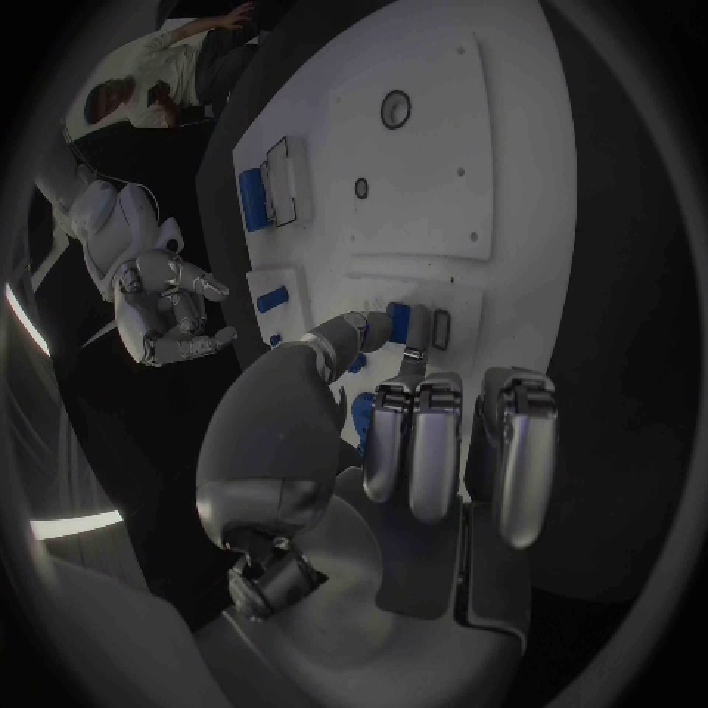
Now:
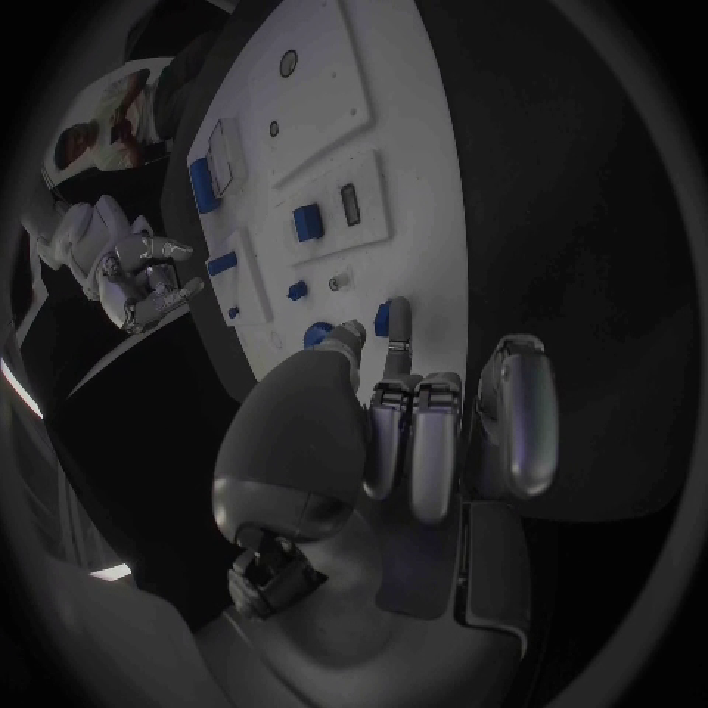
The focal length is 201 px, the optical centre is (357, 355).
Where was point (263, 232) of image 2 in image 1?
[325, 286]
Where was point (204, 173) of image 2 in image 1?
[256, 187]
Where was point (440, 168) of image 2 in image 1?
[536, 340]
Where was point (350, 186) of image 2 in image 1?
[446, 315]
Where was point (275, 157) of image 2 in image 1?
[357, 222]
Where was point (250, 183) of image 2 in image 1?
[315, 226]
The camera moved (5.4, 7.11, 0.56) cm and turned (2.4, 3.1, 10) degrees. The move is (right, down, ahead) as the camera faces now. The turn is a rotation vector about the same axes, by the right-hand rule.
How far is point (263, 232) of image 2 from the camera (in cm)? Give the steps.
Same point in image 1: (325, 286)
Lens distortion: too large to triangulate
Depth by eye ≈ 19.9 cm
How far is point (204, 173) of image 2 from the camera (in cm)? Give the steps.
Same point in image 1: (256, 187)
Lens distortion: too large to triangulate
Depth by eye ≈ 17.8 cm
